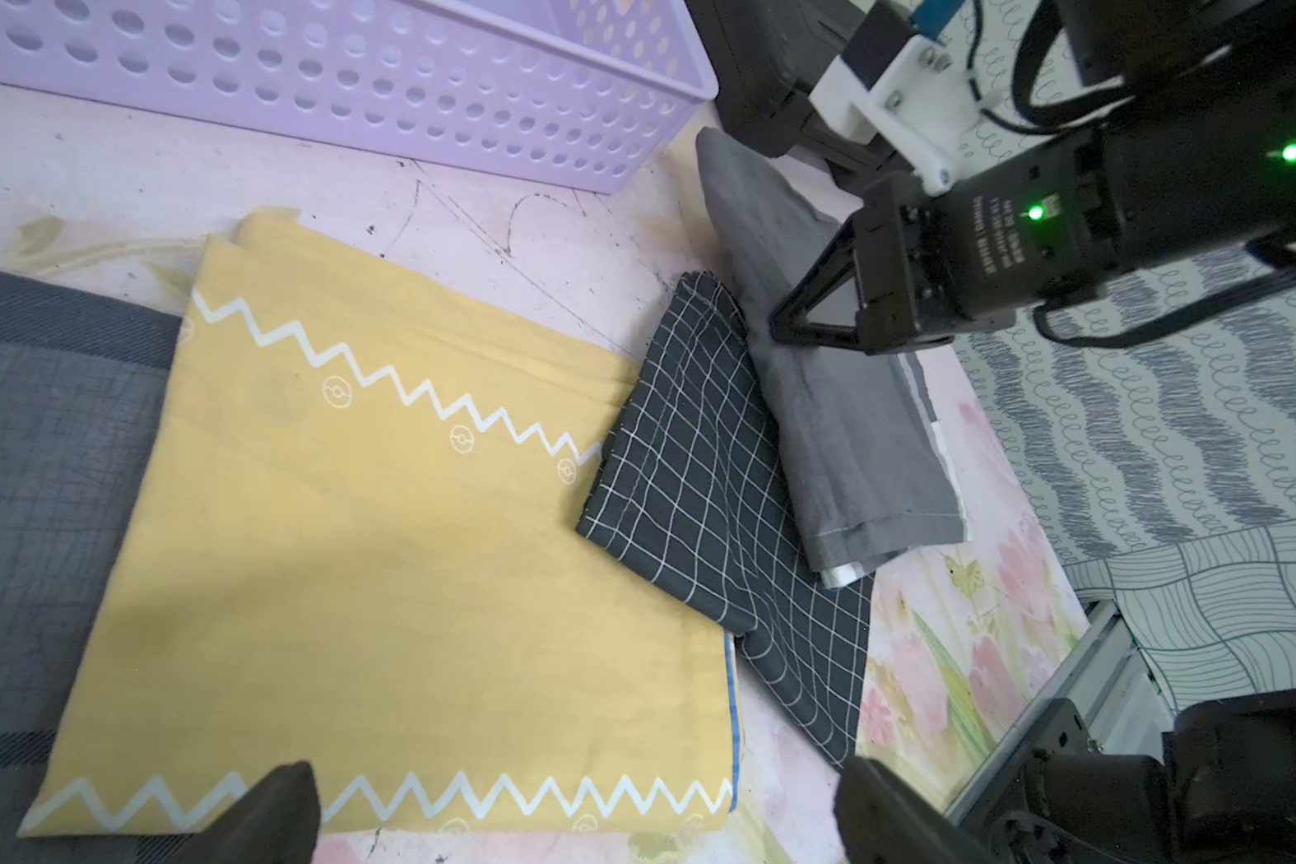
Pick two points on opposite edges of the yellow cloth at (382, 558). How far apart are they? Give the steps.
Real size ~ 19.9 cm
Edge pixels: (381, 262), (383, 827)
Apparent size = sqrt((383 - 381)**2 + (827 - 262)**2) = 565 px
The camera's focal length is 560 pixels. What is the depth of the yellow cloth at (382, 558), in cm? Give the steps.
Distance = focal length * real size / apparent size = 560 * 19.9 / 565 = 19.7 cm
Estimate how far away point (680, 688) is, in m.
0.245
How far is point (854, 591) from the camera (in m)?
0.339
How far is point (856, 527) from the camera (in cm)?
31.1
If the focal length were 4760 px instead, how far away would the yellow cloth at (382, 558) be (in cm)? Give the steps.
Distance = focal length * real size / apparent size = 4760 * 19.9 / 565 = 167.7 cm
